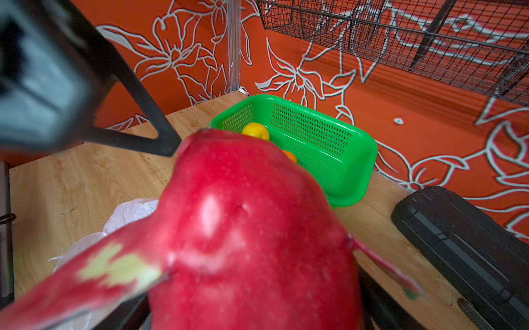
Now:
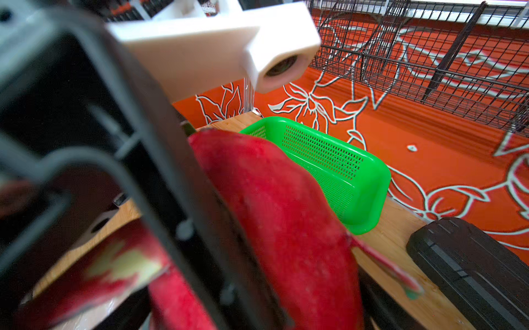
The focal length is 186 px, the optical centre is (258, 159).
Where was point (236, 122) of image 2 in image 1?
[222, 102]
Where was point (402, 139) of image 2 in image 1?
[389, 112]
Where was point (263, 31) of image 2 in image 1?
moved
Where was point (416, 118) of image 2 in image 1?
[403, 90]
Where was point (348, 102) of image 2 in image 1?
[336, 76]
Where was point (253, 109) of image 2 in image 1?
[239, 88]
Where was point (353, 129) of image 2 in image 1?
[341, 104]
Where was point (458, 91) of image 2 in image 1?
[444, 60]
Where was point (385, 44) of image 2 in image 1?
[374, 11]
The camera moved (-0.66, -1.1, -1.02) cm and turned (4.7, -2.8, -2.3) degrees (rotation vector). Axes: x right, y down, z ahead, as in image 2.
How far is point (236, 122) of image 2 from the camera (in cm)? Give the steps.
In image 1: (222, 102)
Lens distortion: small
Without the rotation = (222, 102) rotated by (-4.7, 2.8, 2.3) degrees = (234, 118)
Shift in y = 118 - 122 = -4 px, too small to triangulate
Depth: about 77.2 cm
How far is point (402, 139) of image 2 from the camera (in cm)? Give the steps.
In image 1: (389, 112)
Lens distortion: small
Without the rotation = (389, 112) rotated by (-4.7, 2.8, 2.3) degrees = (402, 132)
Shift in y = 132 - 139 = -7 px, too small to triangulate
Depth: about 47.0 cm
